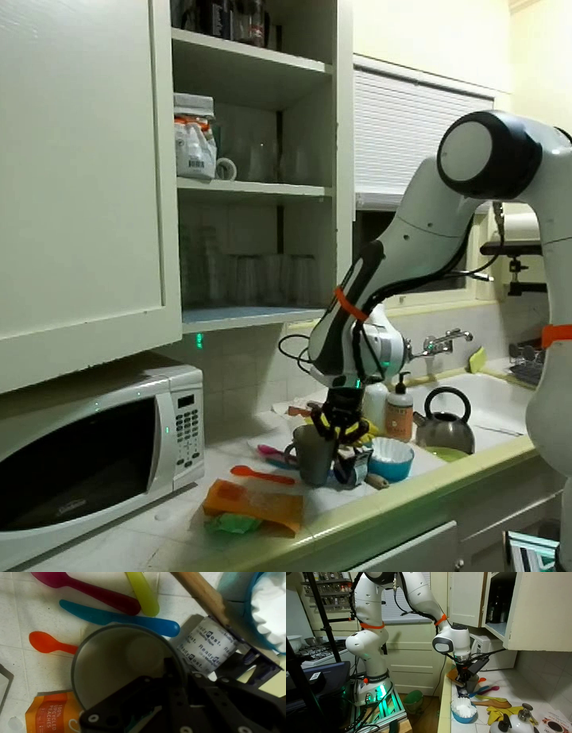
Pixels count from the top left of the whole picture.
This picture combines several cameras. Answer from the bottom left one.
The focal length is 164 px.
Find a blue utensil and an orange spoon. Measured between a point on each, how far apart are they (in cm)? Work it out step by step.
Blue utensil: pixel (89, 614), depth ≈ 23.2 cm
Orange spoon: pixel (44, 641), depth ≈ 26.1 cm
Gap across the image ≈ 8.8 cm
Depth gap = 26.1 - 23.2 = 2.9 cm
Straight-line distance = sqrt(gap across the image^2 + depth gap^2) = sqrt(8.8^2 + 2.9^2) = 9.3 cm
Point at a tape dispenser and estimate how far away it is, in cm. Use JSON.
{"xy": [206, 646], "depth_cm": 18.1}
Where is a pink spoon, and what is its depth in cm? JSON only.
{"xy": [98, 594], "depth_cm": 21.9}
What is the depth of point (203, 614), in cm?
20.6
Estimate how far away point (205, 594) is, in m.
0.19
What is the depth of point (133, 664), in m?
0.22
